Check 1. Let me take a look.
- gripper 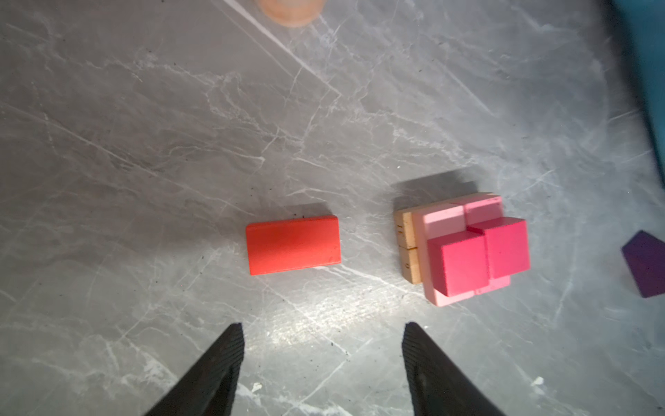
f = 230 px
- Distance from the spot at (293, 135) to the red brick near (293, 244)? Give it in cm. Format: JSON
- {"answer_cm": 7.1}
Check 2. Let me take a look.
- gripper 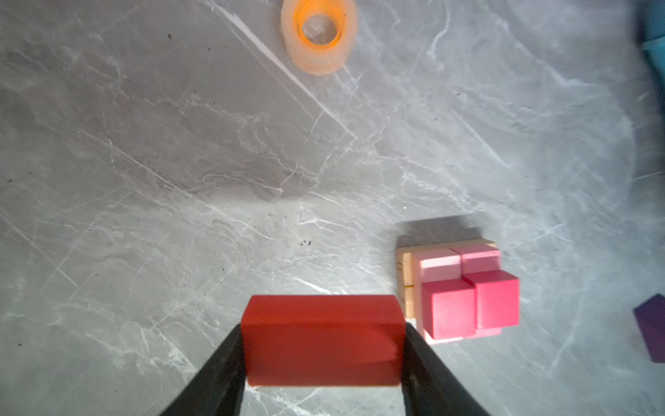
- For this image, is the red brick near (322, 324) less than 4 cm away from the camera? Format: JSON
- {"answer": false}
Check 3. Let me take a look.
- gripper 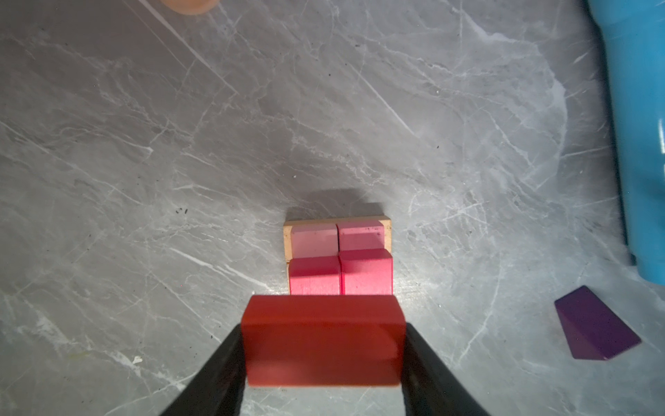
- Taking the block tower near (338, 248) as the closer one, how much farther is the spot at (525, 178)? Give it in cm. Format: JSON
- {"answer_cm": 3.0}
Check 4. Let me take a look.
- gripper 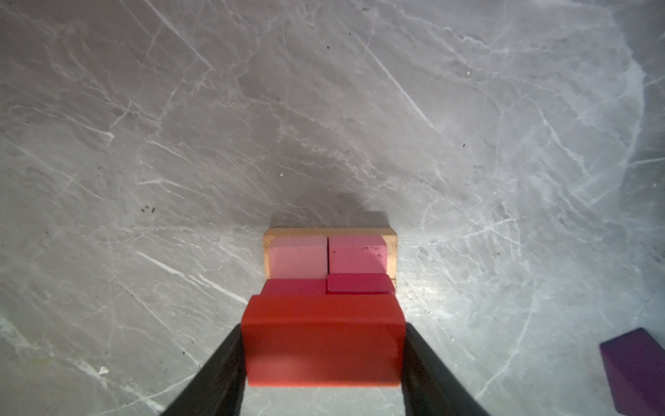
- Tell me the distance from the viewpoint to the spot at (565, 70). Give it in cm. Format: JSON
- {"answer_cm": 12.5}
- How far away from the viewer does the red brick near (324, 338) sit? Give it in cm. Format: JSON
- {"answer_cm": 8.5}
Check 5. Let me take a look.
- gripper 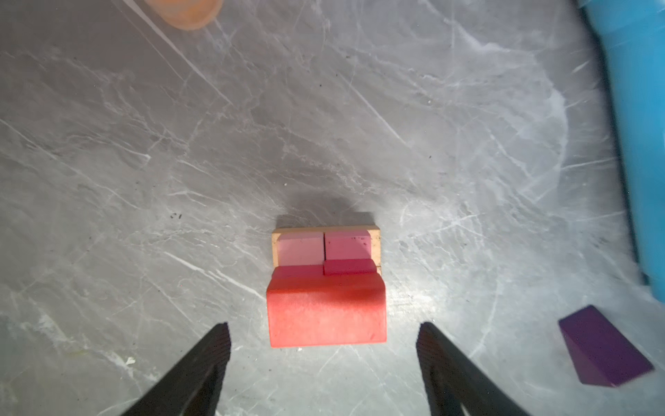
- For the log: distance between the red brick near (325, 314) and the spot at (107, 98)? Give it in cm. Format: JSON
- {"answer_cm": 20.0}
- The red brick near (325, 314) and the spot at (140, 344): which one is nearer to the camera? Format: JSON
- {"answer": "red brick near (325, 314)"}
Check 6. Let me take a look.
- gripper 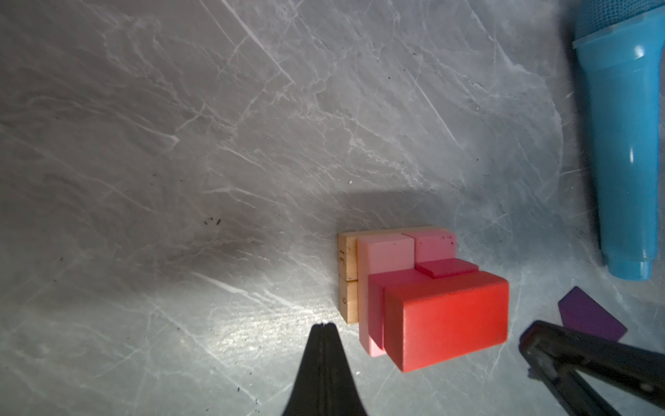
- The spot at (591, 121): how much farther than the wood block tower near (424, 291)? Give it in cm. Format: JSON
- {"answer_cm": 9.9}
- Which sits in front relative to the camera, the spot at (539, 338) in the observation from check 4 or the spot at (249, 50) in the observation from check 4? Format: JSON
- {"answer": "spot at (249, 50) in the observation from check 4"}
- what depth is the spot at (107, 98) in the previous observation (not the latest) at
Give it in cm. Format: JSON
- {"answer_cm": 16.3}
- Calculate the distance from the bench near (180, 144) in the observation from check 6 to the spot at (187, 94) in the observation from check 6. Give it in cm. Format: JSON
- {"answer_cm": 2.5}
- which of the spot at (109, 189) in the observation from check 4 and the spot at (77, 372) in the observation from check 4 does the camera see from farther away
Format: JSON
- {"answer": "spot at (77, 372) in the observation from check 4"}
